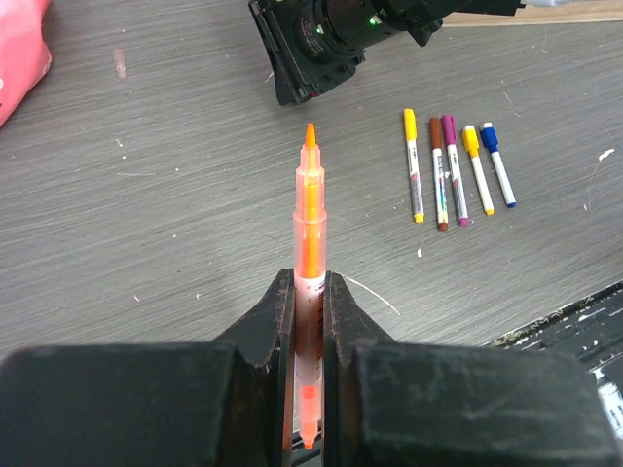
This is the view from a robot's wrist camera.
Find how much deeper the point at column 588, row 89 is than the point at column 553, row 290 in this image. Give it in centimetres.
9.3 cm
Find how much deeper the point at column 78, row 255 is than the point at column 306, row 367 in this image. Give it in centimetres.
22.9 cm
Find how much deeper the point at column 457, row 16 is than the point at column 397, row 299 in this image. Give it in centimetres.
9.9 cm
